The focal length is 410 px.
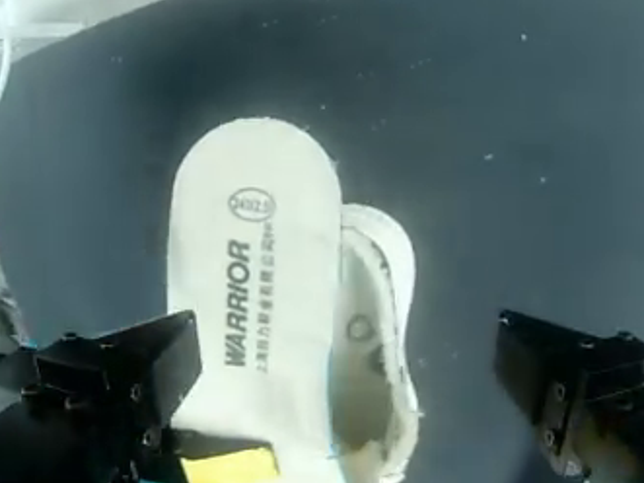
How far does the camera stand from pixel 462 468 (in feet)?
1.149

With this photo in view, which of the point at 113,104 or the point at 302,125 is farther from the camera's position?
the point at 113,104

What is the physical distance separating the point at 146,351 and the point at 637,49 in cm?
28.5

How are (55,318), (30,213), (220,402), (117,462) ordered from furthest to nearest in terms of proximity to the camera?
(55,318) → (30,213) → (220,402) → (117,462)

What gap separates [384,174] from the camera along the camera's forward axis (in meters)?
0.260

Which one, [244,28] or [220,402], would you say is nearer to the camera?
[220,402]

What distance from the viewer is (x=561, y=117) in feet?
0.691

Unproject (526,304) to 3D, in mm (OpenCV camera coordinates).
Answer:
(143, 49, 265)

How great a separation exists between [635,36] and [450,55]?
0.125 metres

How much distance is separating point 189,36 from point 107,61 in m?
0.093

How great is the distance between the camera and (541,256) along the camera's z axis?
0.248 metres

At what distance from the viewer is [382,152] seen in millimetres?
255

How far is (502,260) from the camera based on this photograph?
25.7cm

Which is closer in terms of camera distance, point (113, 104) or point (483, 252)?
point (483, 252)

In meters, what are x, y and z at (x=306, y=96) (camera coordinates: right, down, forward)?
(-0.011, -0.093, 0.255)

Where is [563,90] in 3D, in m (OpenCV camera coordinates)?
(0.145, -0.086, 0.204)

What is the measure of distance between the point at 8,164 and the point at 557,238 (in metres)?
0.574

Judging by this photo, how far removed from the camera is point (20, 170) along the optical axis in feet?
1.280

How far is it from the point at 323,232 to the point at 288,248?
0.014 m

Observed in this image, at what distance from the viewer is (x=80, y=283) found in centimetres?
41.6

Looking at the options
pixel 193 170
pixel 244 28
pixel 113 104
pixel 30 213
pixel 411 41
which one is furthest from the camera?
pixel 30 213

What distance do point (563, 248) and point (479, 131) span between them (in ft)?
0.324

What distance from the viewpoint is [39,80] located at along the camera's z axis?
33.0cm
